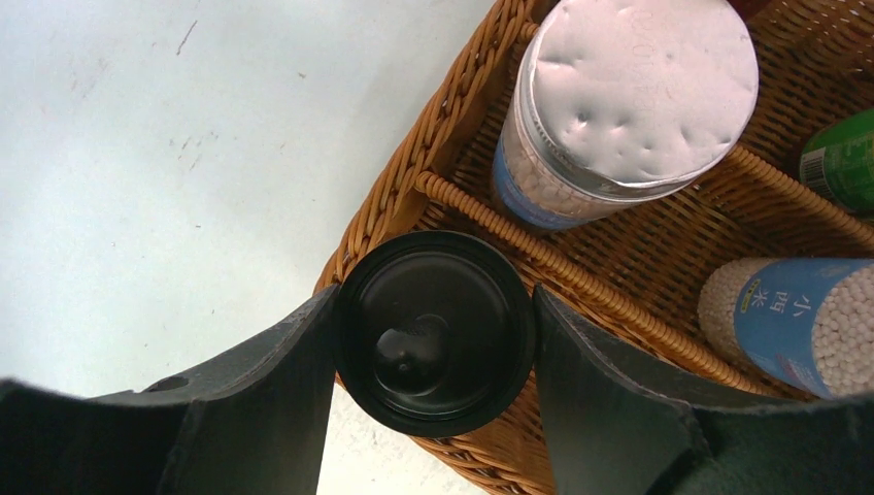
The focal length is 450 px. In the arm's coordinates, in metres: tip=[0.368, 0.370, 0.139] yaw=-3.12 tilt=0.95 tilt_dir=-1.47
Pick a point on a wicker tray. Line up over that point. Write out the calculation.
Wicker tray: at (627, 267)
Going straight down, the gripper lands at: (436, 297)
Error right in the picture ≈ 0.098 m
Error up in the picture ≈ 0.012 m
Picture right, in the arm's axes = (cos(yaw), sin(yaw)) = (cos(-3.12), sin(-3.12)) = (-1.000, -0.022)
Picture up, in the arm's axes = (-sin(yaw), cos(yaw)) = (0.022, -1.000)
Move = error right · picture right + error up · picture up = 0.098 · (-1.000, -0.022) + 0.012 · (0.022, -1.000) = (-0.098, -0.014) m
New position = tip + move = (0.368, 0.370) + (-0.098, -0.014) = (0.270, 0.356) m
Distance to move = √((-0.098)² + (-0.014)²) = 0.099 m
Lined up already (within 0.02 m)? 0.099 ≥ 0.02, so no
